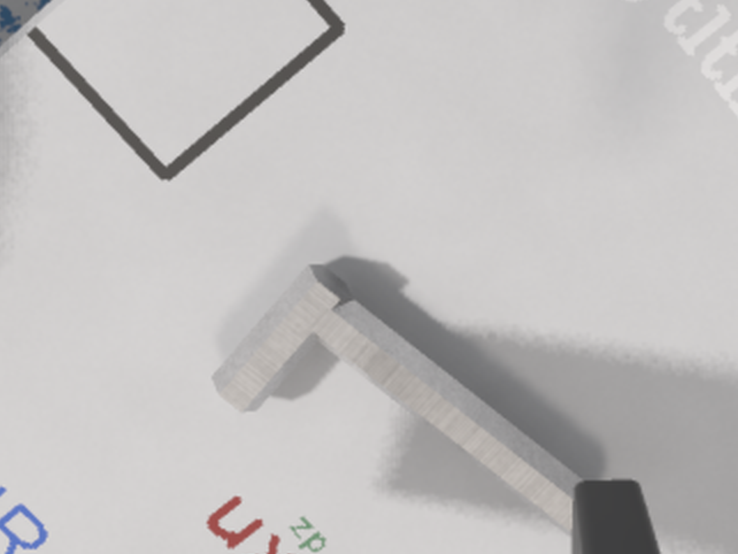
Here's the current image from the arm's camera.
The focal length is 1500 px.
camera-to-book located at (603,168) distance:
173 mm
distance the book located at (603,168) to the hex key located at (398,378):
34 mm
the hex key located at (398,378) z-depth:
177 mm
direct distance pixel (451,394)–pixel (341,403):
15 mm
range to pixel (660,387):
181 mm
